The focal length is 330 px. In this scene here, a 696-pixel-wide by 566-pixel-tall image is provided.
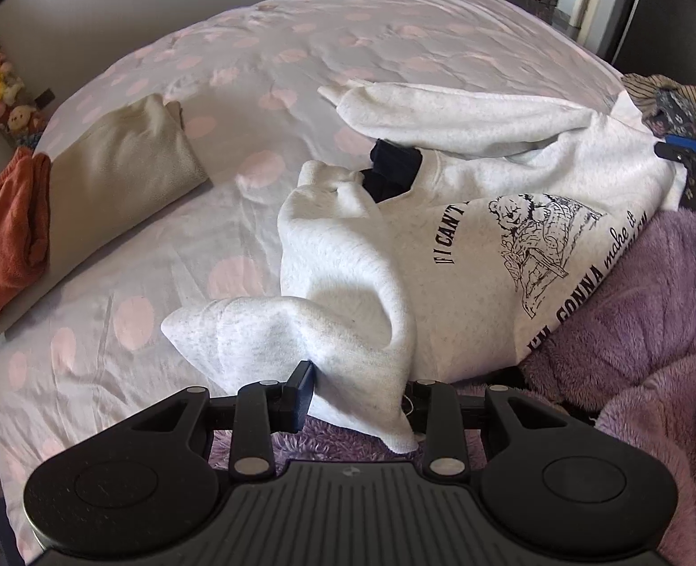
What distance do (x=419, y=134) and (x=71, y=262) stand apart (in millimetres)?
544

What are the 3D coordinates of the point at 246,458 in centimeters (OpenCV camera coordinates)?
(-2.2, 3.7, 6.2)

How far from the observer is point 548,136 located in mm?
331

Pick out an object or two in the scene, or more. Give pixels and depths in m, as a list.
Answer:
- polka-dot bed sheet (178, 241): 0.407 m
- purple fluffy blanket (625, 348): 0.223 m
- light grey sweatshirt (438, 241): 0.311 m
- folded beige garment (121, 169): 0.392 m

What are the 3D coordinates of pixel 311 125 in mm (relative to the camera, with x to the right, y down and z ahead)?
(-58, -250, 485)

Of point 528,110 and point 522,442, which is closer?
point 522,442

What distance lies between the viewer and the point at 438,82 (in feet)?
1.734

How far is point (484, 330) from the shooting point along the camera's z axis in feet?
0.833

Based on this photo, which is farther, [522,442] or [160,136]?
[160,136]

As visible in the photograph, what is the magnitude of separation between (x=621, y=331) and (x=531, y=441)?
0.891 ft

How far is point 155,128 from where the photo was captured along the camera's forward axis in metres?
0.420

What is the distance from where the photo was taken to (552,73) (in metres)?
0.564

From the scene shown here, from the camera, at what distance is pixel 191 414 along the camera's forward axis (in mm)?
76

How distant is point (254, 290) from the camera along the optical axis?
14.71 inches

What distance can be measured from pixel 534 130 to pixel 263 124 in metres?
0.409

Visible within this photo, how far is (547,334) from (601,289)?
8.1cm

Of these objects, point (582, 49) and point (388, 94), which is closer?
point (388, 94)

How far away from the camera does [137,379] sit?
33.0 cm
